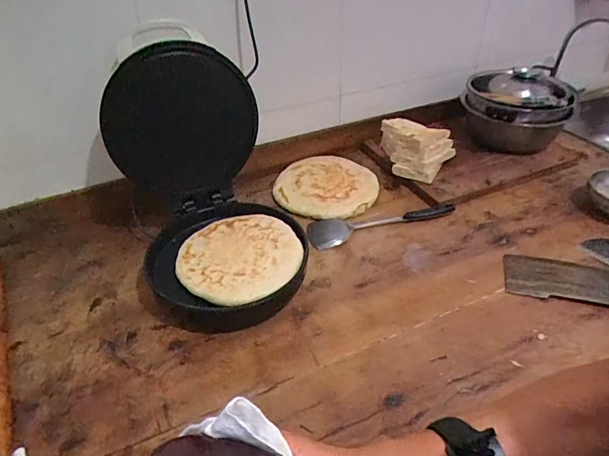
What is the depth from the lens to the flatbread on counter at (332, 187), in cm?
107.4
